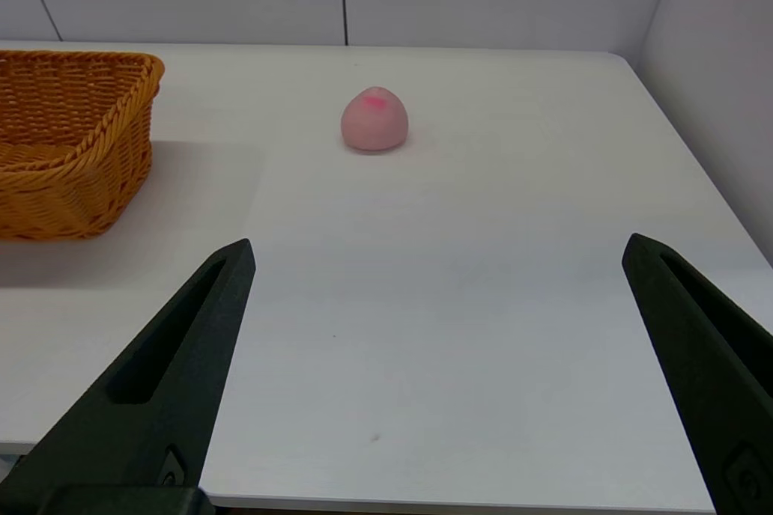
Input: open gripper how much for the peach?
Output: 65 millimeters
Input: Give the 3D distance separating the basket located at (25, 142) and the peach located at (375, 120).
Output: 347 millimeters
